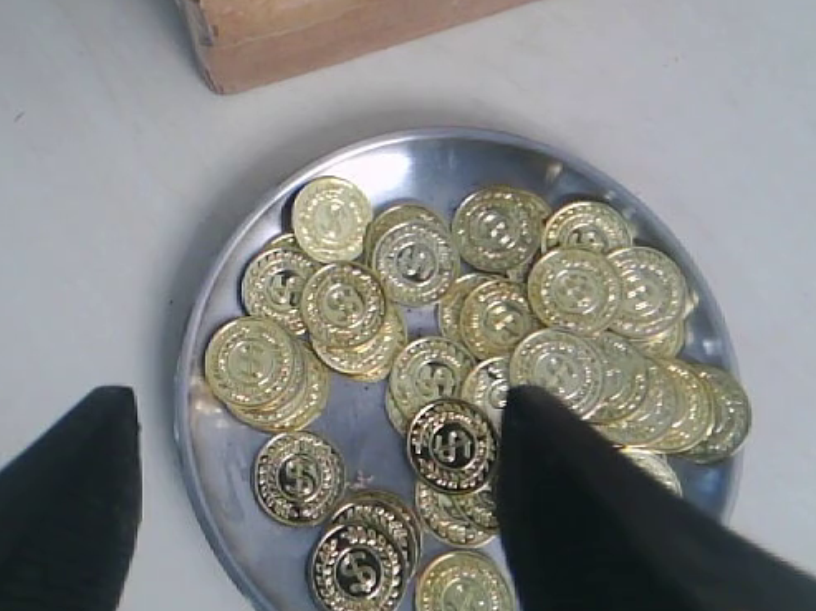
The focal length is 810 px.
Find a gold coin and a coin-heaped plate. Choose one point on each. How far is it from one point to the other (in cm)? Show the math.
Gold coin: pixel (330, 209), depth ≈ 32.3 cm
Coin-heaped plate: pixel (434, 166), depth ≈ 32.8 cm
Difference across the image ≈ 4.5 cm
Depth difference = 32.8 − 32.3 = 0.5 cm
Straight-line distance = √(difference across the image² + depth difference²) = √(4.5² + 0.5²) = 4.5 cm
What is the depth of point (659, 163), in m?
0.34
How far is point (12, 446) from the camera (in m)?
0.31
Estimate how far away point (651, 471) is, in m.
0.29
